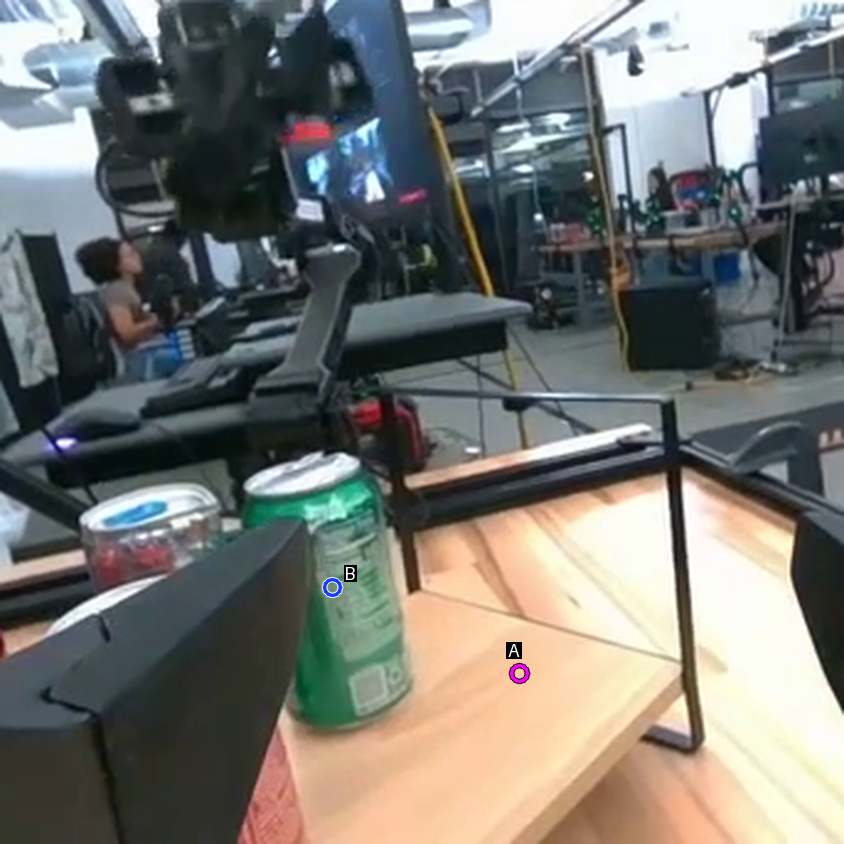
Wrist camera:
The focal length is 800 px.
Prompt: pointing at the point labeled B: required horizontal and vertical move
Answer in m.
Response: 0.08 metres left, 0.15 metres down

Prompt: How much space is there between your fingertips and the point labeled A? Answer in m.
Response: 0.32 metres

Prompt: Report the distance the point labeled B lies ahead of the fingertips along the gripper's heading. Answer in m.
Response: 0.21 metres

